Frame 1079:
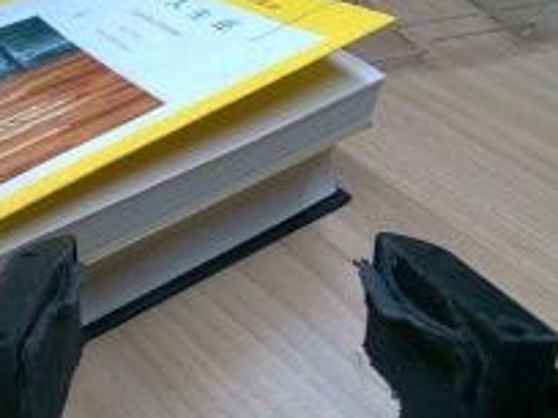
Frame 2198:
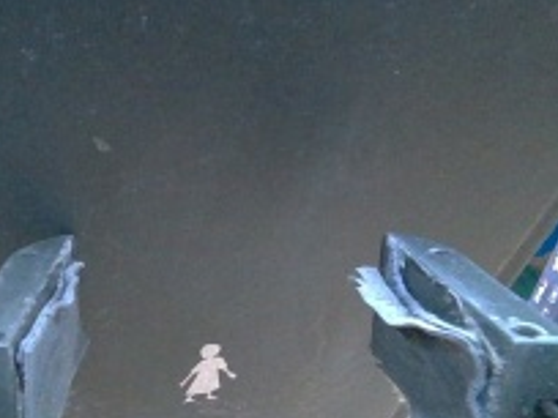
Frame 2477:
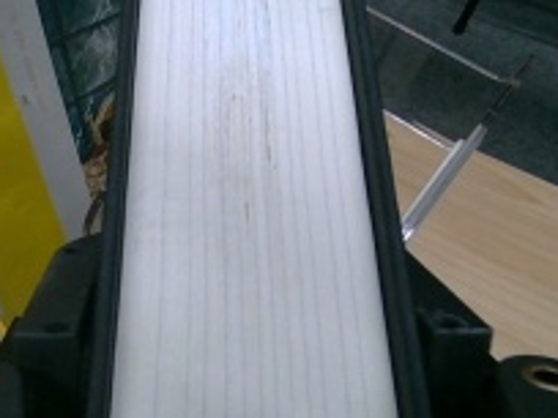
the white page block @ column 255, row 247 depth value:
3.2 in.
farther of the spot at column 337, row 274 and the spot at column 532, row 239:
The spot at column 532, row 239.
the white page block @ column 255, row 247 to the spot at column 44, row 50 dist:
5.3 in.
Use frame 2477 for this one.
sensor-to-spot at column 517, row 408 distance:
2.7 in.
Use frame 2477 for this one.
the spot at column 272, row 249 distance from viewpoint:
3.2 in.
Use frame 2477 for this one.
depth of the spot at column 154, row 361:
2.8 in.
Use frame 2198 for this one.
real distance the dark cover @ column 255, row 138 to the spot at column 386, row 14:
1.2 in.
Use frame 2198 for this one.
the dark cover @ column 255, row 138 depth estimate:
4.4 in.
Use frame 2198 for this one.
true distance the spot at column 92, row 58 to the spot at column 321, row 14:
1.5 in.
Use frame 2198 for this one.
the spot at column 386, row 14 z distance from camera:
4.2 in.
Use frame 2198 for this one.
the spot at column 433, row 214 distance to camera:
5.2 in.
